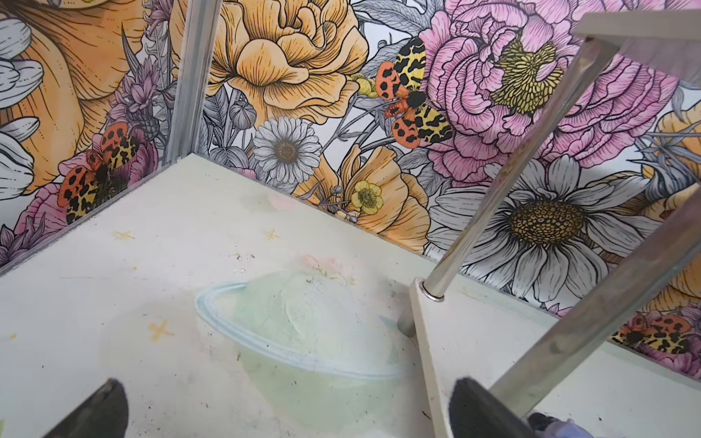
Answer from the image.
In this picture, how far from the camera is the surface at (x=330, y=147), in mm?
~597 mm.

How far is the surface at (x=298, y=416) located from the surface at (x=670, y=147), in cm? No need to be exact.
~62 cm.

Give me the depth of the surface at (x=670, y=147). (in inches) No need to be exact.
~22 in.

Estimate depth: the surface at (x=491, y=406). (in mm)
~89 mm.

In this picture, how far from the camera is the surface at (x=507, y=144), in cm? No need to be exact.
~57 cm.

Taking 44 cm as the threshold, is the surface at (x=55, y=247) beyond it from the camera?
No.

